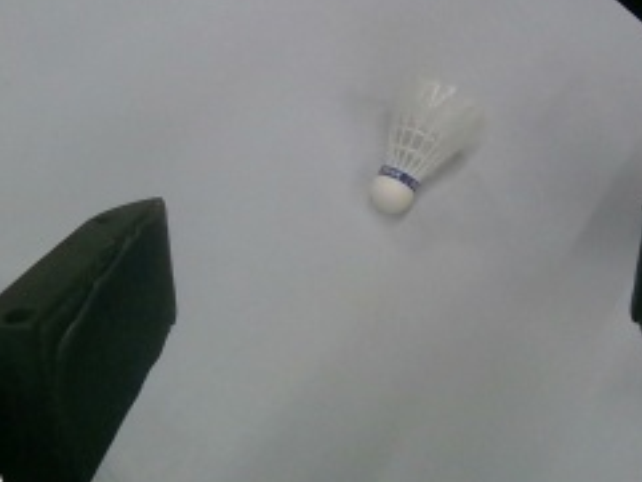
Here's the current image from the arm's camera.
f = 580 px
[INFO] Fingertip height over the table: 21 cm
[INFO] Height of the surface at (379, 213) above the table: 0 cm
